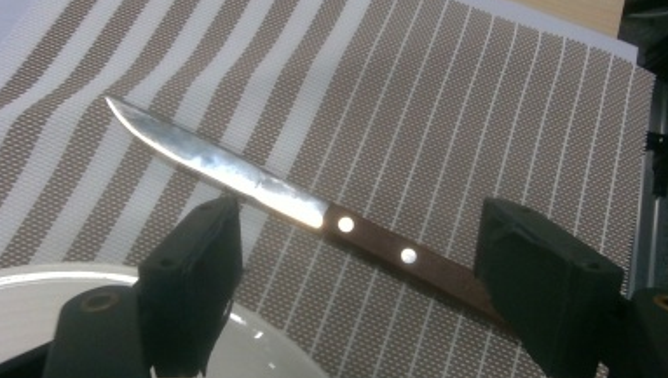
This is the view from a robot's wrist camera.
(1) Using depth, how far is the spot at pixel column 546, row 202 from the spot at pixel column 429, row 349 (mm)?
Solution: Roughly 88 millimetres
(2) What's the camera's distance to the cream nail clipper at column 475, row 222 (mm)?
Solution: Not found
(3) The striped mat at column 443, row 117 — depth (mm)?
Solution: Roughly 187 millimetres
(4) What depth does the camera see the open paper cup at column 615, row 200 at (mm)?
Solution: Not in view
(5) What's the distance from my viewpoint to the spot at pixel column 354, row 166 (mm)?
Solution: Roughly 175 millimetres
